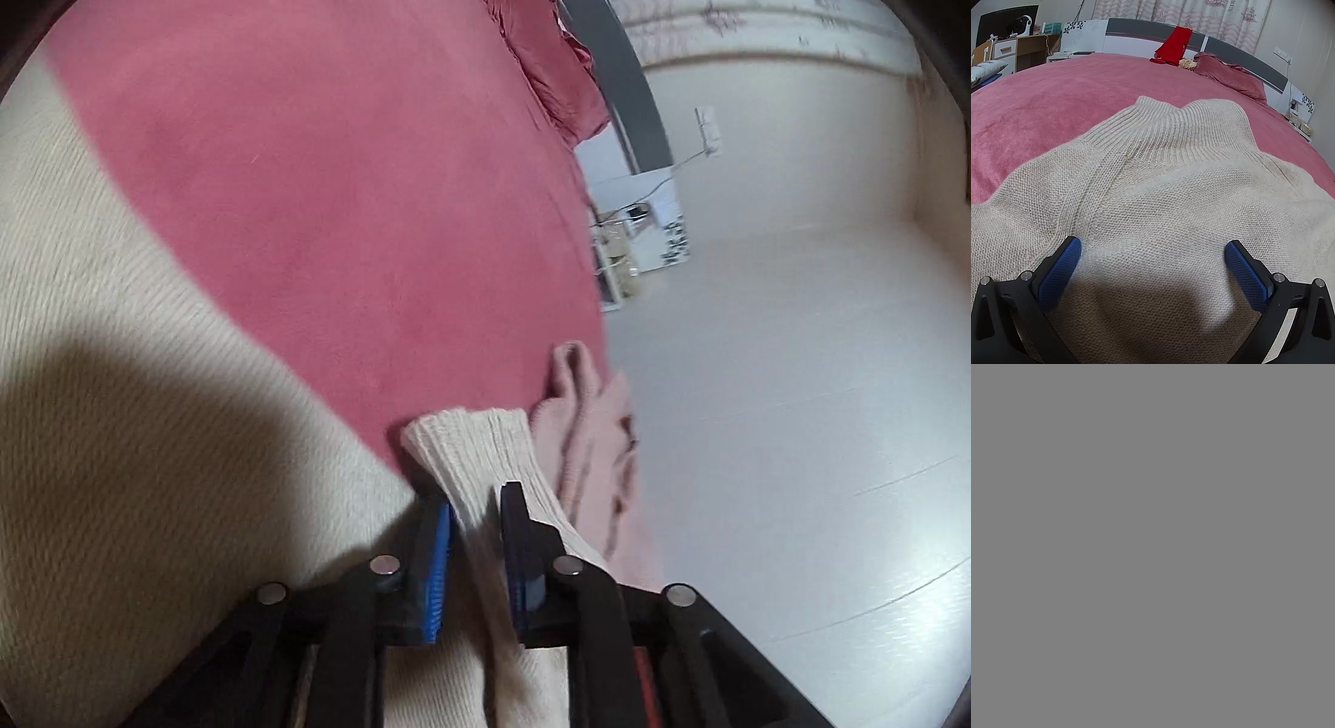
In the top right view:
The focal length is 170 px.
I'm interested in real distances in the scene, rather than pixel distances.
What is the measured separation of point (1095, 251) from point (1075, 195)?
42 mm

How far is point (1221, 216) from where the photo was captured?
12.0 cm

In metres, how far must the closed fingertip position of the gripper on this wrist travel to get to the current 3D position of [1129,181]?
0.044

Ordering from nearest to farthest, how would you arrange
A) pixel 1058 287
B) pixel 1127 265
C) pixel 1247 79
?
pixel 1058 287
pixel 1127 265
pixel 1247 79

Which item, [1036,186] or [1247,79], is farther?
[1247,79]

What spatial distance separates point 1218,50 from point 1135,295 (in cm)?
179.5

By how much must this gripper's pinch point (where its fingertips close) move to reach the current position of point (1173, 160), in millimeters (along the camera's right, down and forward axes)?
(18, -59, 25)

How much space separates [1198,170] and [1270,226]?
79 millimetres

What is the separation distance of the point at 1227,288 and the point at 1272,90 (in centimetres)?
193.7

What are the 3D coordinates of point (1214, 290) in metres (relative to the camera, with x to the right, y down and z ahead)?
(0.038, 0.066, 0.085)

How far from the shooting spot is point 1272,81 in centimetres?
119.9

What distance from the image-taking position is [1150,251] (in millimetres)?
97

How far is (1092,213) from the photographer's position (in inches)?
4.38

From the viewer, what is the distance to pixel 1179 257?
0.319ft

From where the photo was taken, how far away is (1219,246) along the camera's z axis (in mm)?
105

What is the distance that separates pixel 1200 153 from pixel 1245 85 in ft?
4.493

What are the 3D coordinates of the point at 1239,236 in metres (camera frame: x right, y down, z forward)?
(0.064, 0.040, 0.111)

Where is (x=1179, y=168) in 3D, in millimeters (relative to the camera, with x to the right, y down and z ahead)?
(23, -12, 147)

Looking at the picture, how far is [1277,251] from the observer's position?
0.097 metres

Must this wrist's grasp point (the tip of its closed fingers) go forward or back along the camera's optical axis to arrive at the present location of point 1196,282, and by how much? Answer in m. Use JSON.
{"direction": "back", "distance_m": 0.041}

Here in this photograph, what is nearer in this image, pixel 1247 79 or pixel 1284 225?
pixel 1284 225

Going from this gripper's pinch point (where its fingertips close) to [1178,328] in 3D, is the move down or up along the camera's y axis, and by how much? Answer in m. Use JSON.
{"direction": "down", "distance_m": 0.044}

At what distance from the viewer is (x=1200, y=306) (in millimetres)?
79

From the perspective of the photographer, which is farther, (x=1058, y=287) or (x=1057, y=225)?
(x=1057, y=225)

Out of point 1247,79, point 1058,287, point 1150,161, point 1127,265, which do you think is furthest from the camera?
point 1247,79

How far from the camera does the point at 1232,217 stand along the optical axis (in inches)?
4.74

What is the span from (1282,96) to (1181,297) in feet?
6.672
